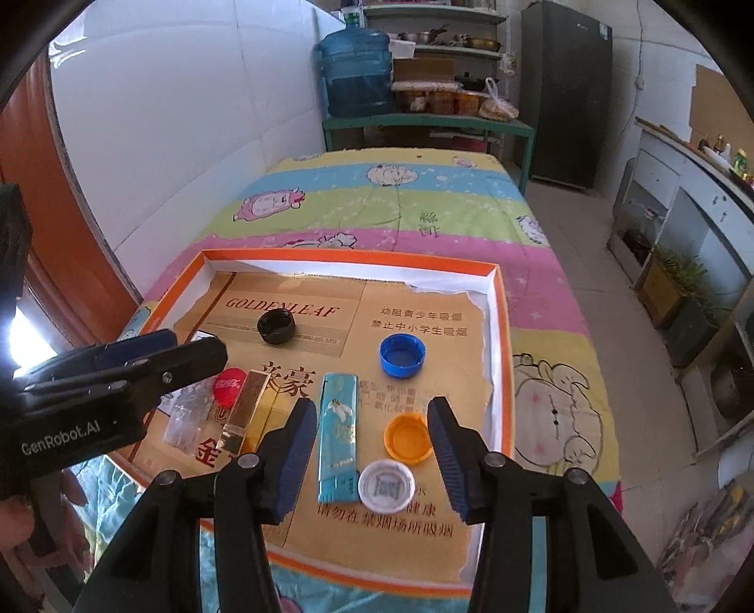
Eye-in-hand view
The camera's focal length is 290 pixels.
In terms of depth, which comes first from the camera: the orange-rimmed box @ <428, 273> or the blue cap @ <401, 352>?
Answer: the blue cap
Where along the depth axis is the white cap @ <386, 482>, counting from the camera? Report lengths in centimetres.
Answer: 14.4 centimetres
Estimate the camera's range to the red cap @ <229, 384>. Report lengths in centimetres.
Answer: 18.3 centimetres
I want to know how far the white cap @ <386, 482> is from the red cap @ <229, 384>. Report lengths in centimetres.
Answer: 12.4 centimetres
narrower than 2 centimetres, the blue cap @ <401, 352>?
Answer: no
